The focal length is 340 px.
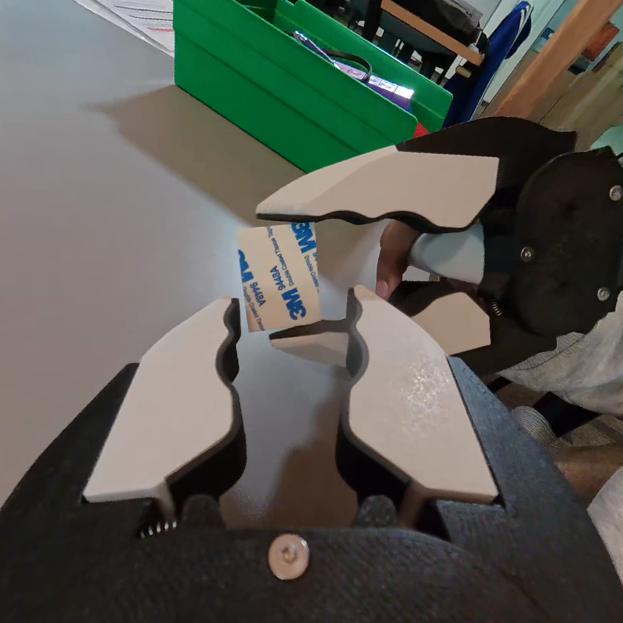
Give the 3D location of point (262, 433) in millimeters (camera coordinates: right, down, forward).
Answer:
(-27, 66, 179)

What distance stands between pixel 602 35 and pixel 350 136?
513.7 cm

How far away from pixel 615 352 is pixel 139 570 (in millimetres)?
315

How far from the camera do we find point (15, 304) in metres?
0.168

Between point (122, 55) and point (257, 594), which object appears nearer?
point (257, 594)

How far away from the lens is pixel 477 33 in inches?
55.21

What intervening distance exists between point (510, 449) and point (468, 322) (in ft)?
0.274

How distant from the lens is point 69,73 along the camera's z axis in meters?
0.327

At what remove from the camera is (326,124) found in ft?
1.135

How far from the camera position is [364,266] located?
0.319m

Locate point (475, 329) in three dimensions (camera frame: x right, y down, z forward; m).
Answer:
(0.069, 0.008, 0.149)

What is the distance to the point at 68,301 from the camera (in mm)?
181

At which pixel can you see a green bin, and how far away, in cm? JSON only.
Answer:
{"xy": [284, 91], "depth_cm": 34.5}

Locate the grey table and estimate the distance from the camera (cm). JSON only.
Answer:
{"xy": [18, 188], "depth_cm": 21.6}

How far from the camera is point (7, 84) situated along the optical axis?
0.909ft

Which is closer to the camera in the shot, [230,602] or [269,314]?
[230,602]

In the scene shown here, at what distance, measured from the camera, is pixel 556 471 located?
67 millimetres

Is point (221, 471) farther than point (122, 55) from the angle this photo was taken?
No

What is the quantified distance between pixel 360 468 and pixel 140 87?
1.456ft
